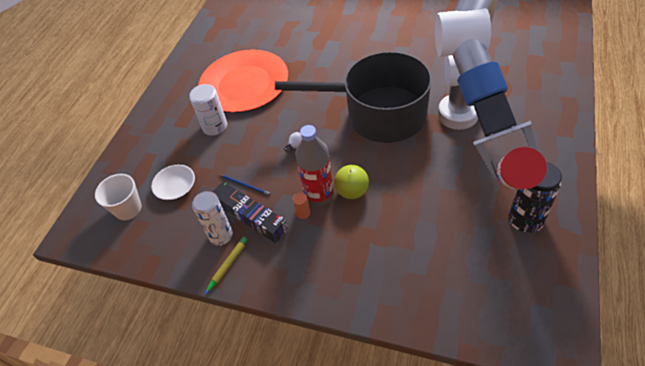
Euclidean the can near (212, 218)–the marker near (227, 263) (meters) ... 0.1
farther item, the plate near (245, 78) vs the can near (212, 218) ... plate
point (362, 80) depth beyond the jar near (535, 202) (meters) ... 0.3
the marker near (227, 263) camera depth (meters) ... 1.1
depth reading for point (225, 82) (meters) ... 1.4
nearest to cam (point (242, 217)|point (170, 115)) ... point (242, 217)
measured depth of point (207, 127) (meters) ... 1.3
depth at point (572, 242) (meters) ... 1.0
